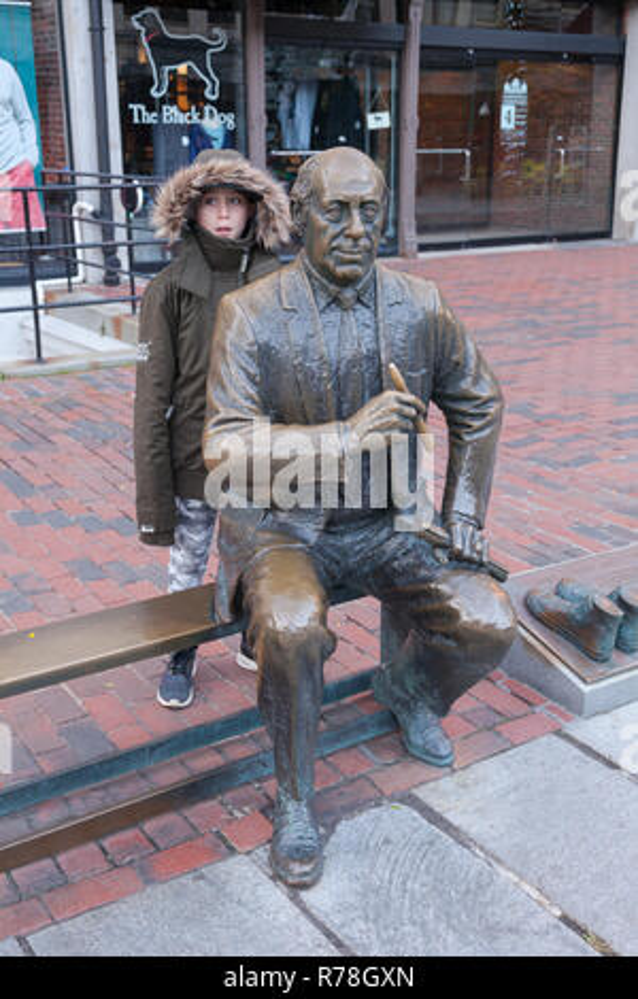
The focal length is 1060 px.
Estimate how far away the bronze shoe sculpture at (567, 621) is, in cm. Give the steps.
Endpoints: (526, 594), (612, 655)
Actual size ~ 35.2 cm
Size in pixels = sqrt((612 - 526)**2 + (655 - 594)**2) = 105 px
Distance from the camera = focal length * actual size / size in pixels = 1060 * 35.2 / 105 = 355.4 cm
